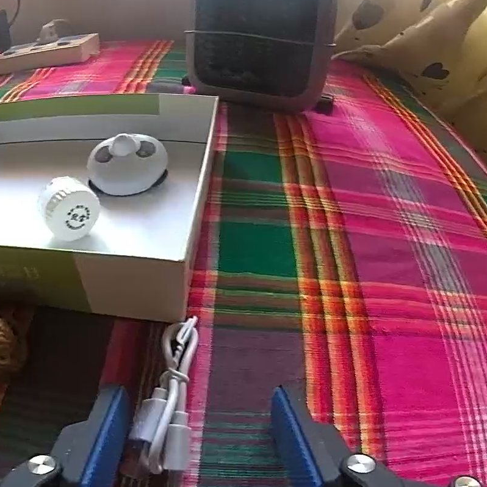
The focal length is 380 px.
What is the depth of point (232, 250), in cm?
17.5
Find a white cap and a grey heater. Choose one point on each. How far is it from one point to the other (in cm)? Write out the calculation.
White cap: at (71, 212), depth ≈ 16.2 cm
Grey heater: at (263, 35), depth ≈ 22.8 cm
Offset in the image plane ≈ 19.0 cm
Depth offset = 22.8 − 16.2 = 6.6 cm
Distance = √(offset in the image plane² + depth offset²) = √(19.0² + 6.6²) = 20.1 cm
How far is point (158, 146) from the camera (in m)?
0.197
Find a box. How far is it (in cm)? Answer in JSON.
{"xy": [4, 270], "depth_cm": 13.2}
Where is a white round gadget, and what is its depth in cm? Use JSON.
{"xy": [129, 166], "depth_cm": 19.1}
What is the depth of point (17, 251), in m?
0.122
